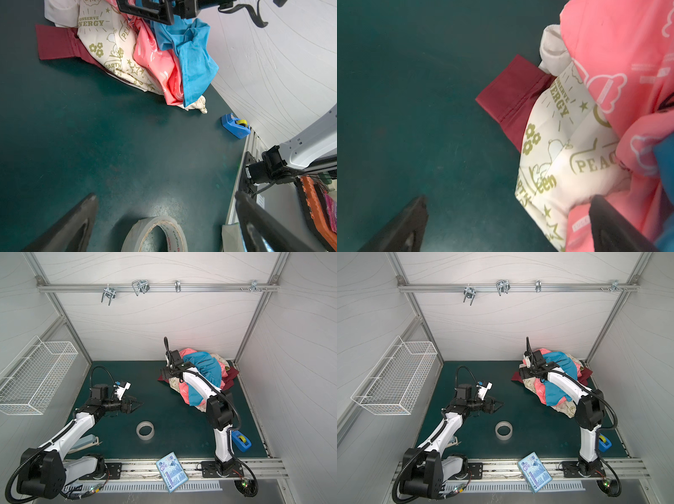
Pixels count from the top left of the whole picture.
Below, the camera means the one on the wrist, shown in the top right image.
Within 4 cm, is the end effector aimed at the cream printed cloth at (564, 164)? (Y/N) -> N
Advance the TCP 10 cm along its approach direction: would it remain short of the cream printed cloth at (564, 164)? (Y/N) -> N
